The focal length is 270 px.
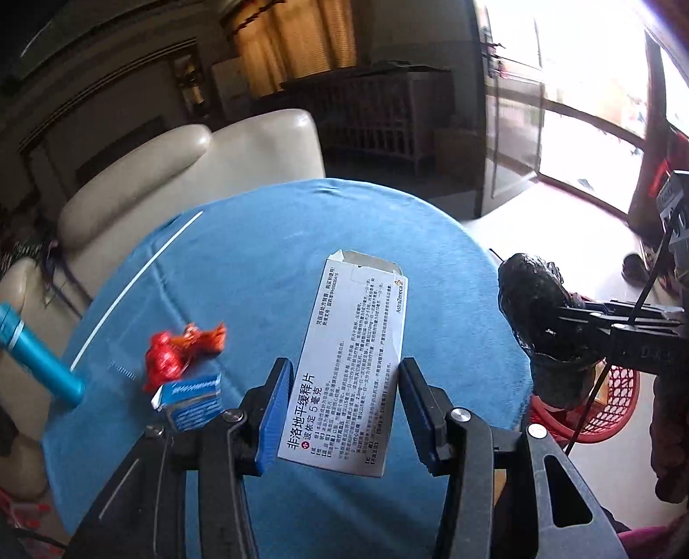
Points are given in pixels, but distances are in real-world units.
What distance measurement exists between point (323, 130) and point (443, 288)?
240.1 cm

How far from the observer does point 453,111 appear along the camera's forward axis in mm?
1712

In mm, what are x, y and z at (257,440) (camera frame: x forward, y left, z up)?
(65, 25, -47)

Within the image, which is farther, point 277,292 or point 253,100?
point 253,100

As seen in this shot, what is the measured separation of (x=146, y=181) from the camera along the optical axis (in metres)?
0.53

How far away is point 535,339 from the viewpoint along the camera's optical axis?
133 millimetres

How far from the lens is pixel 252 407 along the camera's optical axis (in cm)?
7.9

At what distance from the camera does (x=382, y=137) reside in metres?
1.85

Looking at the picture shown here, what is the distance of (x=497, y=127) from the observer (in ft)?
3.62

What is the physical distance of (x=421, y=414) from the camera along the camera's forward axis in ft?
0.26

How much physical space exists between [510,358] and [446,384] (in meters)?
0.07

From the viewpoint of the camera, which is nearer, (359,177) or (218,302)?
(218,302)

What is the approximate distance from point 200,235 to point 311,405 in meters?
0.56

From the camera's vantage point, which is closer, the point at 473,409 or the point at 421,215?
the point at 473,409

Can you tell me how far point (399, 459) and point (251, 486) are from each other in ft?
0.43

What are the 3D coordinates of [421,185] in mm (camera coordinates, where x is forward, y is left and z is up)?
(1807, -554, 681)

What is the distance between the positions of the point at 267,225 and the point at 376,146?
177.7cm

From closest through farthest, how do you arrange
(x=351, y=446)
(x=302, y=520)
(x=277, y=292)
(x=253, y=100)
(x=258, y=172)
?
(x=351, y=446) < (x=302, y=520) < (x=277, y=292) < (x=258, y=172) < (x=253, y=100)

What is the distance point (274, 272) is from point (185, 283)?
0.18 metres

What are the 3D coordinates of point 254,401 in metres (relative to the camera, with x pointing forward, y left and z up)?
(0.083, 0.031, -0.042)

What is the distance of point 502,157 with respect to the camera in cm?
126.6

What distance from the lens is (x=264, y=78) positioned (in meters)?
3.08

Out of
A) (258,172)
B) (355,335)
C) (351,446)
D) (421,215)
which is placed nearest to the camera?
(351,446)
